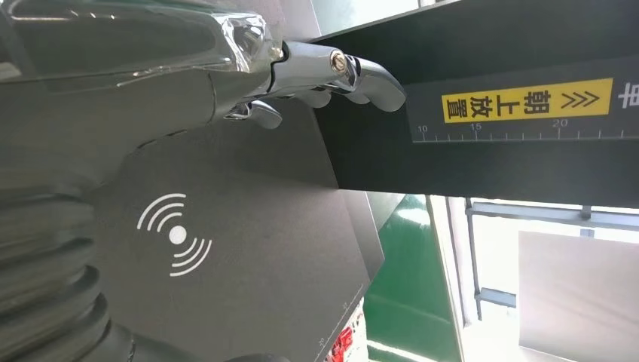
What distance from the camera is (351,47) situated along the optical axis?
0.225m
